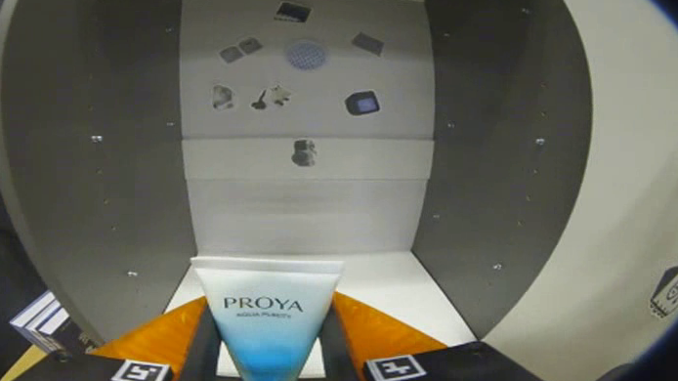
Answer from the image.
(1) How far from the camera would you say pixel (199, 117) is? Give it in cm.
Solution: Close to 40.5 centimeters.
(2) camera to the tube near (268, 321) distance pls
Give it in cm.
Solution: Estimated at 11.2 centimeters.
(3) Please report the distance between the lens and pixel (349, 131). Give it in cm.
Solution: Close to 44.3 centimeters.
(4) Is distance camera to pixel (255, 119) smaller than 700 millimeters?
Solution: Yes
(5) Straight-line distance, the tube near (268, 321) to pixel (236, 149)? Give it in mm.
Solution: Best guess: 356 millimeters.
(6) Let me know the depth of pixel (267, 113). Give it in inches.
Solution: It's roughly 16.5 inches from the lens.
